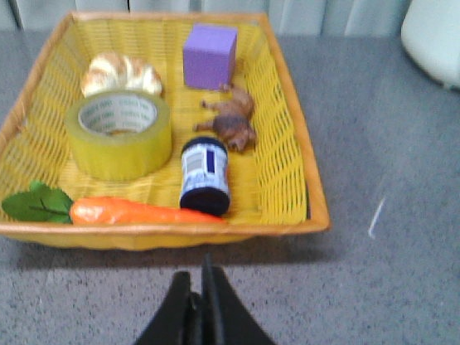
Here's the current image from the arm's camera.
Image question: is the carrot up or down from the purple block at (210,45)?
Down

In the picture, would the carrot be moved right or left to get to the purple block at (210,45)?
Right

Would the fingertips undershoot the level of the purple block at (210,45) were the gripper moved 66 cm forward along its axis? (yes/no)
No

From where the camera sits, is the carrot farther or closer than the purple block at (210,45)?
Closer

